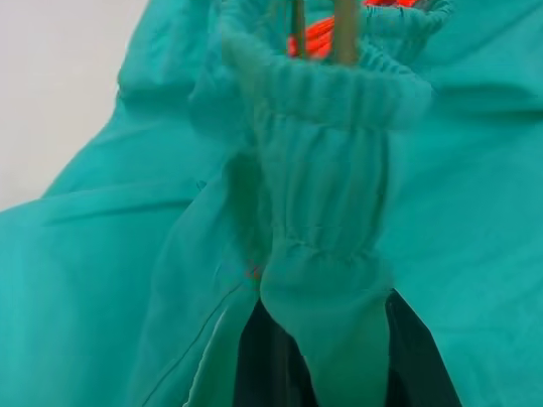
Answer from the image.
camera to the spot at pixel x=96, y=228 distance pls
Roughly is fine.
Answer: ~15 centimeters
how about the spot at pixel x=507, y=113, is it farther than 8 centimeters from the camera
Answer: yes
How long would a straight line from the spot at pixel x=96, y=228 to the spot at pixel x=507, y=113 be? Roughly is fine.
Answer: ~16 centimeters
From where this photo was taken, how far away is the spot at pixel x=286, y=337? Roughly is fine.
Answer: ~6 centimeters
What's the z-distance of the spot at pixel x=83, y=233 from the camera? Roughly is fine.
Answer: ~15 centimeters
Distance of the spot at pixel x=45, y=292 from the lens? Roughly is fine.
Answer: ~14 centimeters
